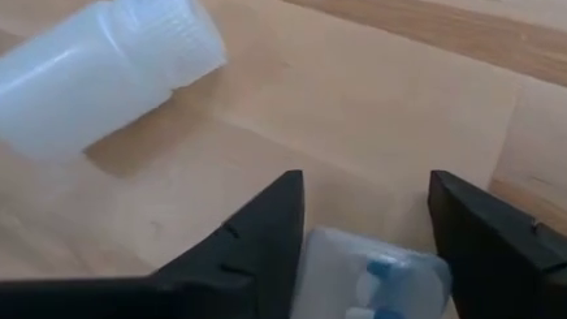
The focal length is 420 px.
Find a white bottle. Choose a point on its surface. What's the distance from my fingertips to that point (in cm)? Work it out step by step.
Where the fingertips would meet: at (372, 184), depth ≈ 10.9 cm
White bottle: at (98, 65), depth ≈ 10.6 cm
Ahead = object depth − fingertip depth = 10.6 − 10.9 = -0.3 cm
Right of the fingertips ≈ -7.0 cm
Down from the fingertips ≈ -3.1 cm
Total distance = √(ahead² + right² + down²) = √((-0.3)² + (-7.0)² + (-3.1)²) = 7.7 cm
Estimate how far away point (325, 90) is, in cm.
12.8
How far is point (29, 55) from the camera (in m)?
0.11
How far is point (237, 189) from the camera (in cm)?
12.4
